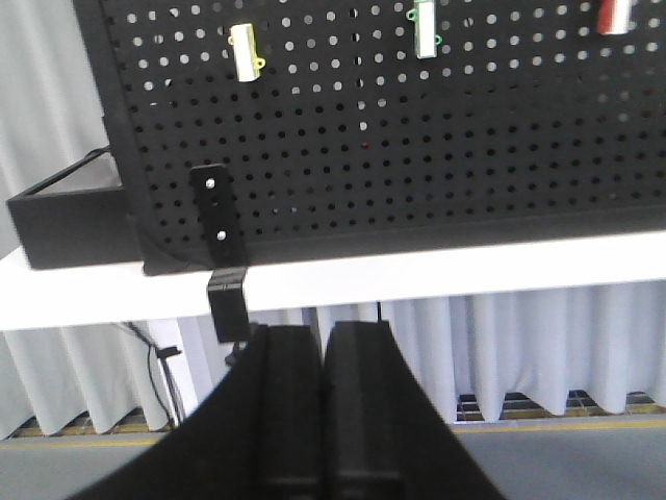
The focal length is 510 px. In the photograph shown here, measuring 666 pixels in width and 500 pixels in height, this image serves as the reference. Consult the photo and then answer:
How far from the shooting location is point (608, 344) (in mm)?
1261

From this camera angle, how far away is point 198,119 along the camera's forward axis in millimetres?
401

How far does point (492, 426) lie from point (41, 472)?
3.976ft

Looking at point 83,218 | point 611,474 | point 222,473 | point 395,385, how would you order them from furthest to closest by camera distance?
point 611,474 → point 83,218 → point 395,385 → point 222,473

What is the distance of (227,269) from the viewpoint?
44.5cm

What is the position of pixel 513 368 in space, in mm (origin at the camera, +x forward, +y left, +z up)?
(1352, -502, -368)

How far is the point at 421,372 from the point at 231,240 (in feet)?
3.354

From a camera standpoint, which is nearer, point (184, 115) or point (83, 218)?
point (184, 115)

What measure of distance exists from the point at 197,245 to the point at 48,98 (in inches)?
36.78

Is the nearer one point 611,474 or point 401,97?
point 401,97

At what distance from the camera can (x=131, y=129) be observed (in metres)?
0.407

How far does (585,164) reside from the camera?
0.398 metres

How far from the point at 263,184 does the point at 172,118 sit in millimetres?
88

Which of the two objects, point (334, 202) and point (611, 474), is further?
point (611, 474)

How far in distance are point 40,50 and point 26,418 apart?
107.0cm

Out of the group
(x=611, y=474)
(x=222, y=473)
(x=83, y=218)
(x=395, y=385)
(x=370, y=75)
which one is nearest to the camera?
(x=222, y=473)

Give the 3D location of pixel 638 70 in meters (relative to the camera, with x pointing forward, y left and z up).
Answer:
(0.372, -0.229, 0.114)

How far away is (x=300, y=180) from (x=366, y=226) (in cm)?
6.8

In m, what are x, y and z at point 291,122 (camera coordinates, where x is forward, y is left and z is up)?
(0.398, 0.023, 0.082)

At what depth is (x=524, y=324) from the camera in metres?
1.301

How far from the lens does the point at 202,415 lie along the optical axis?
0.080m

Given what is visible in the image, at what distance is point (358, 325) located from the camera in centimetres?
11.0

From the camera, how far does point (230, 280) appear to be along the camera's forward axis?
1.400ft
